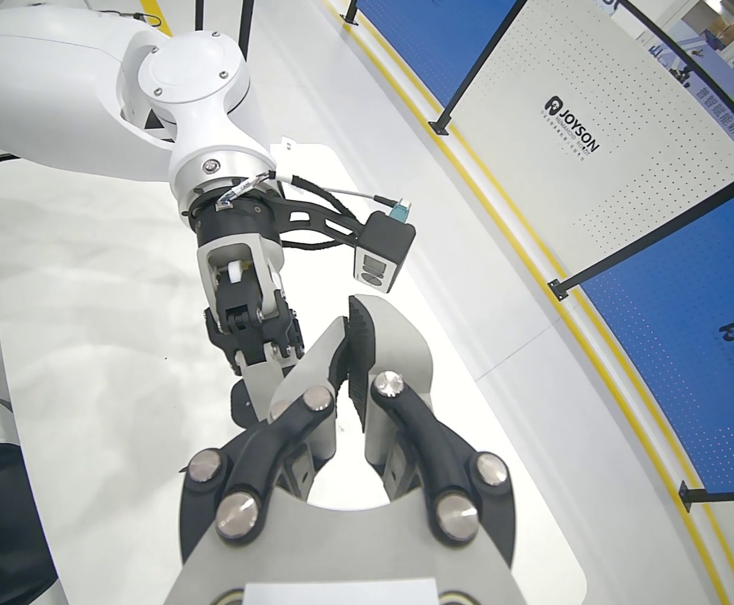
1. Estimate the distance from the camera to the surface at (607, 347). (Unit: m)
1.74 meters.
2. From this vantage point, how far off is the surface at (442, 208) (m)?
1.62 meters.
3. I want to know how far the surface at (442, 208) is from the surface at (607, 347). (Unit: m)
1.26 meters.
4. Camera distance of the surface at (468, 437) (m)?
0.49 meters.
